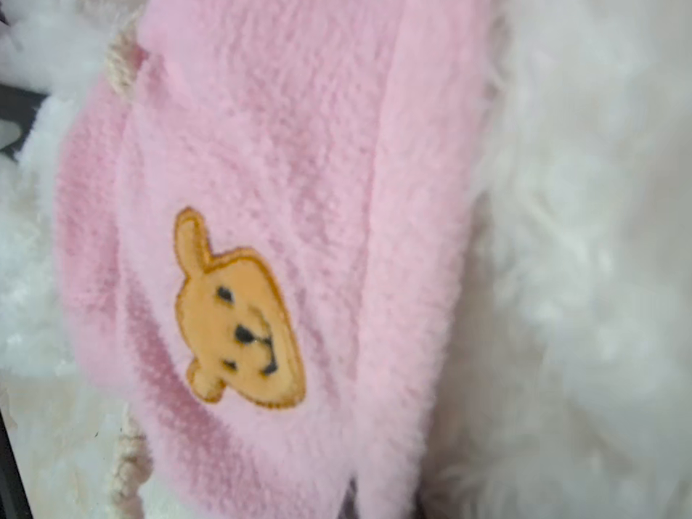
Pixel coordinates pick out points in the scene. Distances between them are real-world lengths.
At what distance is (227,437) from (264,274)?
0.04m

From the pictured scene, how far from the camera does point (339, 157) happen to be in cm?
7.7

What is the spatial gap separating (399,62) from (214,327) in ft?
0.20

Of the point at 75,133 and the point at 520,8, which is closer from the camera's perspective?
the point at 520,8

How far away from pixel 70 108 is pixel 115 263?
1.96 inches

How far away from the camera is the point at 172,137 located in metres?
0.10

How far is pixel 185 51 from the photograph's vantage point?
0.10m

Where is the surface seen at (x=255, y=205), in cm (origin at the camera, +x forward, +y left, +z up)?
(9.0, 1.6, 1.0)

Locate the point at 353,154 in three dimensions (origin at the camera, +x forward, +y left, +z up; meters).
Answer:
(0.075, -0.001, 0.016)

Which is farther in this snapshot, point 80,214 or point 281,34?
point 80,214

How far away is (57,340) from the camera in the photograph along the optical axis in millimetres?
148

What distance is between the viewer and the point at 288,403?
96 mm

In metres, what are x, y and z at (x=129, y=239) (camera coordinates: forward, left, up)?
(0.118, 0.050, 0.005)

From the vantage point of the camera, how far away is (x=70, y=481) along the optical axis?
0.26m

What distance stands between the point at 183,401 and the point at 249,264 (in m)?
0.04

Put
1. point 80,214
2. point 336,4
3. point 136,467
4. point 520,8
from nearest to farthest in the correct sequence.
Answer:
point 520,8 → point 336,4 → point 80,214 → point 136,467

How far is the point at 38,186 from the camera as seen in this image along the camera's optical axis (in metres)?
0.14

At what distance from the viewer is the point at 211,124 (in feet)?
0.30

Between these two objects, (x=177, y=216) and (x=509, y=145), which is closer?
(x=509, y=145)

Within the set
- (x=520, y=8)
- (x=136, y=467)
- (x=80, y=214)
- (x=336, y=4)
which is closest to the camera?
(x=520, y=8)

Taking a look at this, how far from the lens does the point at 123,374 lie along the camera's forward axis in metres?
0.12

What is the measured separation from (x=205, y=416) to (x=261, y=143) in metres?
0.06

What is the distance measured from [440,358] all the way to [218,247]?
5.0 cm
